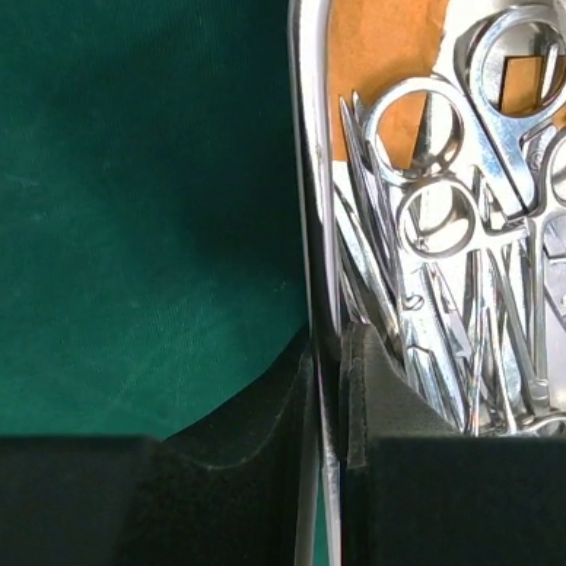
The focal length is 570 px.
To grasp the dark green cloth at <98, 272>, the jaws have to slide left.
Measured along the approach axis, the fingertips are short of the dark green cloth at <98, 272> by 7 mm.
